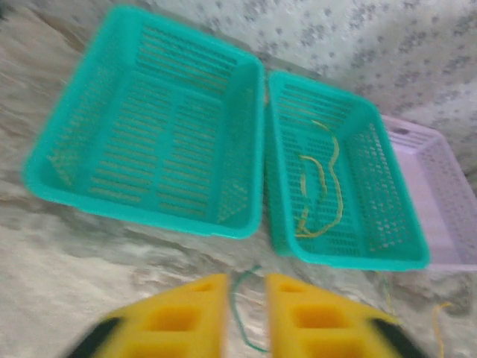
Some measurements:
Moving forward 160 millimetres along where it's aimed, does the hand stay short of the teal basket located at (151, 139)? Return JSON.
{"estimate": true}
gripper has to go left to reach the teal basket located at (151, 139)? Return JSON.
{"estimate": true}
